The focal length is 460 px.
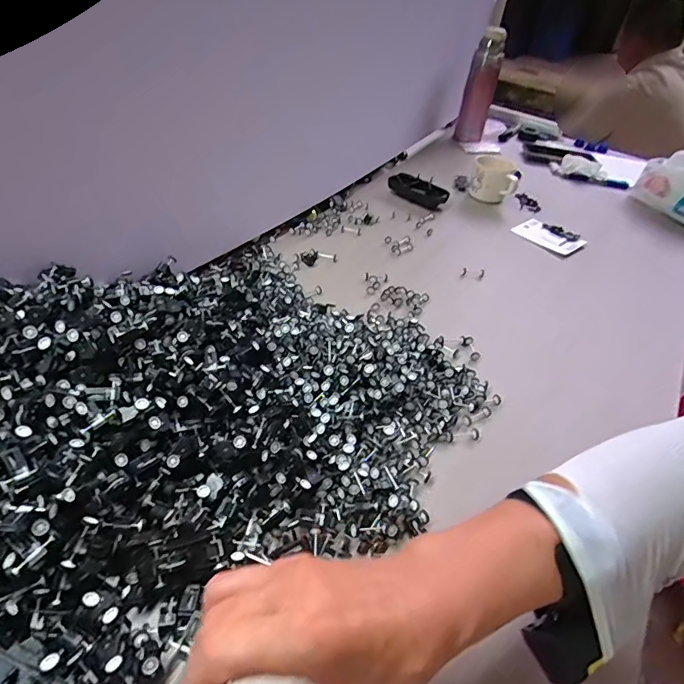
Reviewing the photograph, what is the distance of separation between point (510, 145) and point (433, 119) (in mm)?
187

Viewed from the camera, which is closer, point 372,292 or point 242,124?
point 372,292

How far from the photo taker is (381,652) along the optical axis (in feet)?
0.674

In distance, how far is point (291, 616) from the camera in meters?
0.198

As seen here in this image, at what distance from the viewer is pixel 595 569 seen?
0.246 metres

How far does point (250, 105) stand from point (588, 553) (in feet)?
4.152

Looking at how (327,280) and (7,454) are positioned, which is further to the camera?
(327,280)

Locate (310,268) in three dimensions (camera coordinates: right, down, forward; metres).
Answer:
(-0.043, -0.100, 0.632)

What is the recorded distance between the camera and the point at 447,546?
25.8 centimetres

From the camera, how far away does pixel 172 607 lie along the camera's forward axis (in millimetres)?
306

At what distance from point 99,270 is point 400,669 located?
145.7cm

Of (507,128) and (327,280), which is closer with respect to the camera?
(327,280)

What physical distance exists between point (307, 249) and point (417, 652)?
1.721 ft

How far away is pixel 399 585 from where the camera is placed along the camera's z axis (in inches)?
9.16

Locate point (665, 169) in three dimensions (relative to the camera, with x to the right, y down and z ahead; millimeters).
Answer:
(598, -318, 856)

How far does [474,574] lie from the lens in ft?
0.783

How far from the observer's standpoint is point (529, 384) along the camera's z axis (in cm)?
86.4

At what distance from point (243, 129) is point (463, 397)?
3.591ft

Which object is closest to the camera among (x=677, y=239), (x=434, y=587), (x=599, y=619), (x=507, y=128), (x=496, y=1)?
(x=434, y=587)

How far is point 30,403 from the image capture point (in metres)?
0.329

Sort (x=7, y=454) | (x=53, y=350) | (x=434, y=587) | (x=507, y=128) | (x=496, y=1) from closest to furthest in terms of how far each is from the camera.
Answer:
(x=434, y=587)
(x=7, y=454)
(x=53, y=350)
(x=496, y=1)
(x=507, y=128)

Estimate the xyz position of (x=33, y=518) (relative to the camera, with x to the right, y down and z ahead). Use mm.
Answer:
(-191, 109, 288)

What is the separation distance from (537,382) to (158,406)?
0.701 metres
